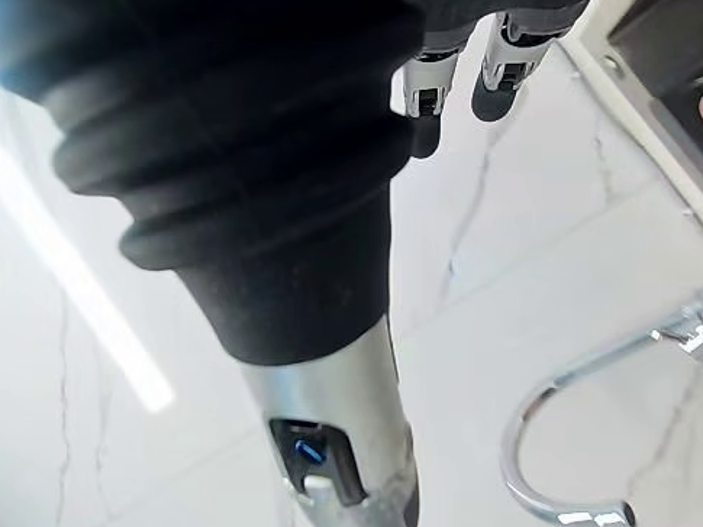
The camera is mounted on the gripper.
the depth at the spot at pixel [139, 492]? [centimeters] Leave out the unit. 67.0
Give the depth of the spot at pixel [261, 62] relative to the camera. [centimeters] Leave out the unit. 4.7
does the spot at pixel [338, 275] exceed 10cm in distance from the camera No
